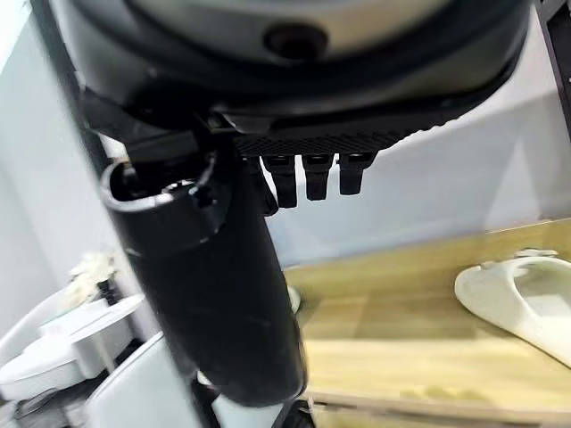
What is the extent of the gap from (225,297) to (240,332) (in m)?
0.012

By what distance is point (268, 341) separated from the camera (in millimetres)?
73

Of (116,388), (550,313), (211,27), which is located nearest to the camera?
(211,27)

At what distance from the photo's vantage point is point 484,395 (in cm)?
25.8

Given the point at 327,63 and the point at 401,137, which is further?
the point at 401,137

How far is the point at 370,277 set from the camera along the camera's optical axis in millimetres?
472

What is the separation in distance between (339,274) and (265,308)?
450 mm

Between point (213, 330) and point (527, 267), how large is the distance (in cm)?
38.7

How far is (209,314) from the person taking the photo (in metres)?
0.065

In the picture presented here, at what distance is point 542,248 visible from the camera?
347mm

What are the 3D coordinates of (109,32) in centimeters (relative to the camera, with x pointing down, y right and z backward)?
(-3.0, -2.8, -4.2)

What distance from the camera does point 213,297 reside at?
64 mm

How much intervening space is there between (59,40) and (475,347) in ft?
2.132

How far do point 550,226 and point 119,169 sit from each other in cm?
47.2

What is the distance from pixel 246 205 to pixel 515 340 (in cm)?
36.8

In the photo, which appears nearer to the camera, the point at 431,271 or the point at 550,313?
the point at 550,313

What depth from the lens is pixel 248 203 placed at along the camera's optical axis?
0.066m

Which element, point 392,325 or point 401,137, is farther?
point 392,325

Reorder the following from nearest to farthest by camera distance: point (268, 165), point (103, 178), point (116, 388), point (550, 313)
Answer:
1. point (103, 178)
2. point (268, 165)
3. point (550, 313)
4. point (116, 388)

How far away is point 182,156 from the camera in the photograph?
0.060 m

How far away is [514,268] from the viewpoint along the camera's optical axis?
30.8 cm

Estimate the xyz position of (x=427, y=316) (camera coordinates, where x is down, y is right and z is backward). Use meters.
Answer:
(0.138, 0.208, -0.393)

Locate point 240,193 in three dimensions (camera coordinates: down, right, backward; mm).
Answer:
(-7, -11, -64)
